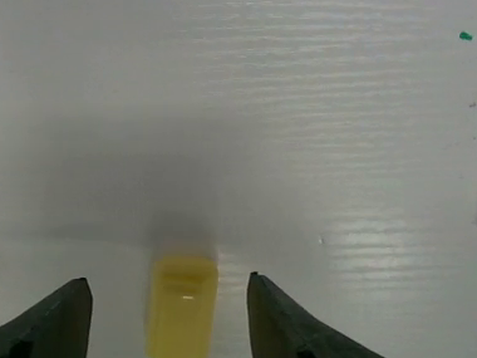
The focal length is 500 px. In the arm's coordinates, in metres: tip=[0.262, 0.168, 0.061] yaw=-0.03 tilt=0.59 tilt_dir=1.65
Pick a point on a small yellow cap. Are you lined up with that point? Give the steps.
Small yellow cap: pixel (181, 315)
Where the gripper would land: (178, 252)
Offset right in the picture ≈ 0.002 m
Offset up in the picture ≈ -0.019 m
Picture right, in the arm's axes = (cos(yaw), sin(yaw)) = (cos(-0.03), sin(-0.03)) = (1.000, -0.030)
Picture up, in the arm's axes = (-sin(yaw), cos(yaw)) = (0.030, 1.000)
Move = offset right × picture right + offset up × picture up = 0.002 × (1.000, -0.030) + (-0.019) × (0.030, 1.000) = (0.001, -0.019) m
New position = tip + move = (0.262, 0.168) + (0.001, -0.019) = (0.263, 0.149) m
Distance to move = √(0.001² + (-0.019)²) = 0.019 m
Lined up (within 0.02 m)? 0.019 < 0.02, so yes
